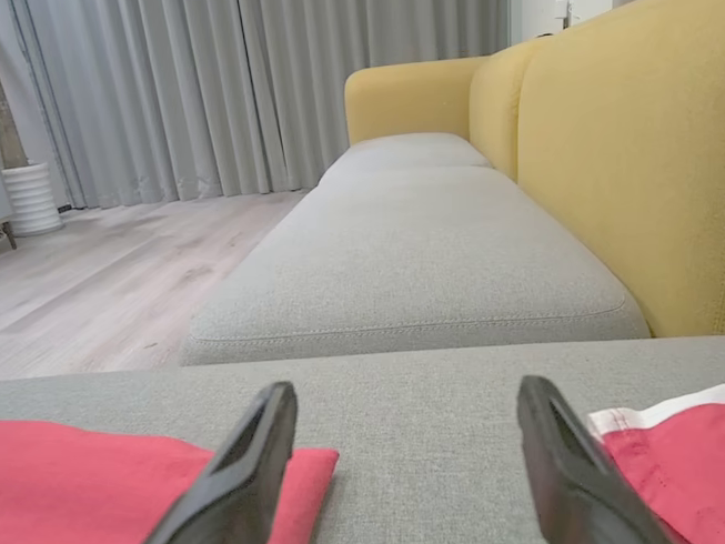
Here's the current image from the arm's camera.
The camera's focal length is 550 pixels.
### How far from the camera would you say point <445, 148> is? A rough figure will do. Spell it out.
two hundred ten centimetres

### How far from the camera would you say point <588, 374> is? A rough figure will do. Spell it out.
thirty-seven centimetres

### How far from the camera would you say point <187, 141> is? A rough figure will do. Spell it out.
three hundred eighty-seven centimetres

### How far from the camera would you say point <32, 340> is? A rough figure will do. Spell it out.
one hundred sixty-six centimetres

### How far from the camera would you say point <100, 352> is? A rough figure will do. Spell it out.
one hundred fifty centimetres

